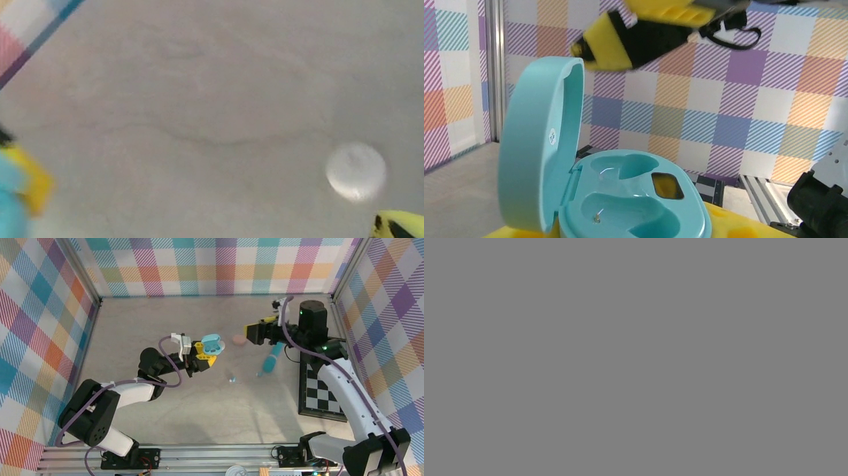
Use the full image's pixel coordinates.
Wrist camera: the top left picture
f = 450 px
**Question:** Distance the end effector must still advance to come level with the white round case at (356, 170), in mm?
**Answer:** 237 mm.

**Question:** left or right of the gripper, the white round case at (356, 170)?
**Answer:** Right.

